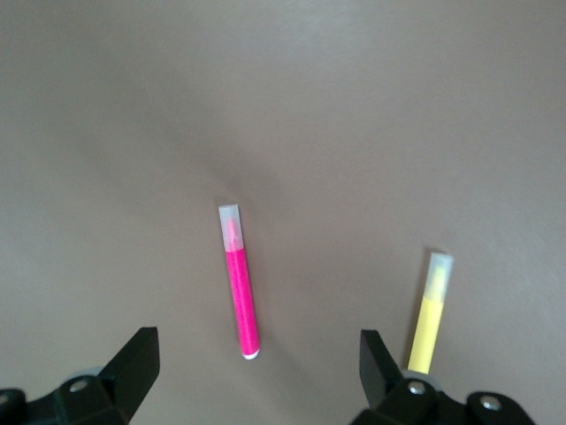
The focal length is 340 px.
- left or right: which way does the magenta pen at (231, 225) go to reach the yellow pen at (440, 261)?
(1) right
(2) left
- 1
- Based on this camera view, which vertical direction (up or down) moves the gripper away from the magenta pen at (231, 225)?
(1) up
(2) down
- 2
